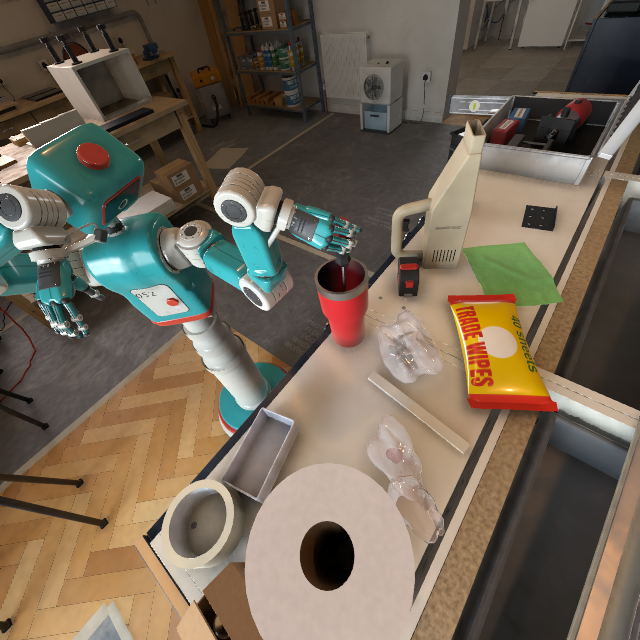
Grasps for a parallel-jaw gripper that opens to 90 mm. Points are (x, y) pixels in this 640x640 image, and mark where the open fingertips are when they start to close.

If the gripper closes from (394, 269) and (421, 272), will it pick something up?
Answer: Yes

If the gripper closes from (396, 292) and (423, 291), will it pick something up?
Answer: No

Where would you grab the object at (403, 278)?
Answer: [[394, 277], [422, 275]]

